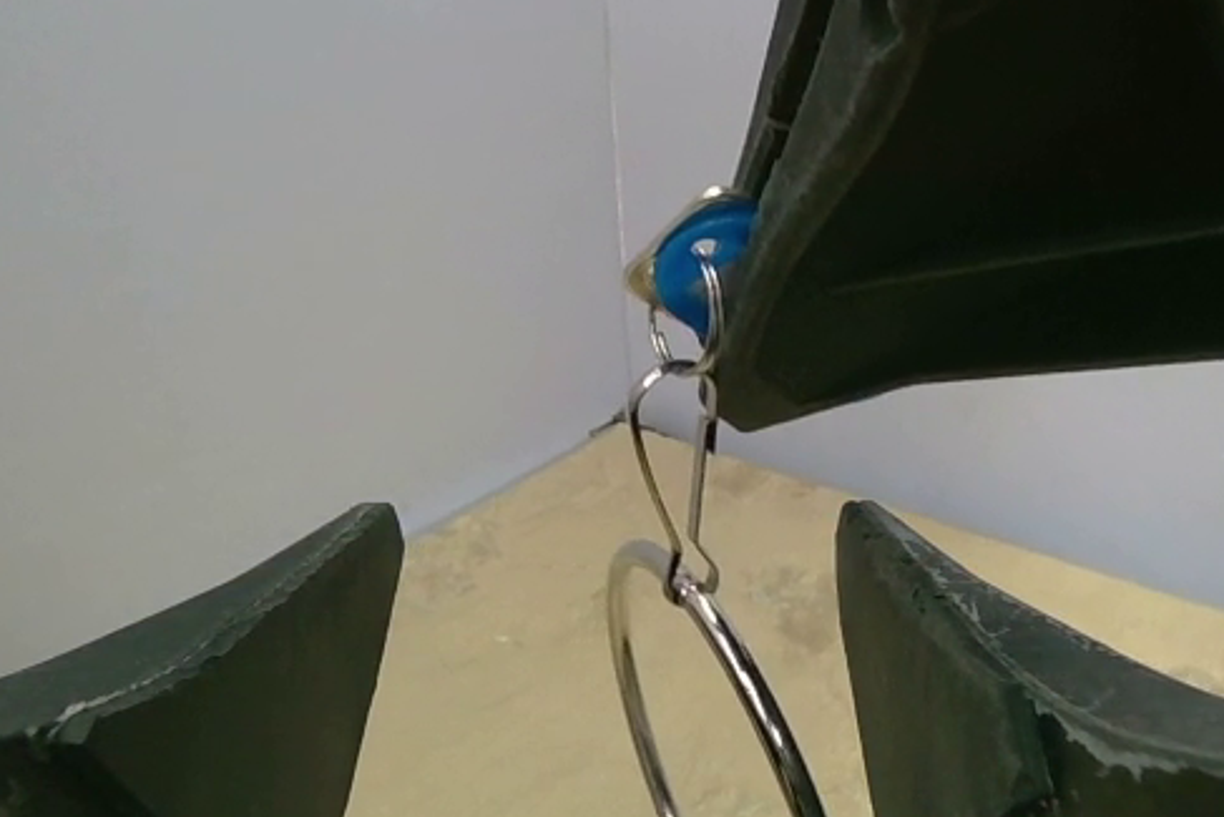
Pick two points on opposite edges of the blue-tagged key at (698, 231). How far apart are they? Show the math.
Physical size ~ 1.8 cm
Opposite edges: (664, 310), (717, 188)
Apparent size = sqrt((717 - 664)**2 + (310 - 188)**2) = 133 px
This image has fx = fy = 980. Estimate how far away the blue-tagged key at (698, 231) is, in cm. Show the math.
Depth = focal length * physical size / apparent size = 980 * 1.8 / 133 = 13.3 cm
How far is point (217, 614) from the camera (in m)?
0.095
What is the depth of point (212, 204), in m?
0.611
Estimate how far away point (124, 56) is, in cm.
55.4
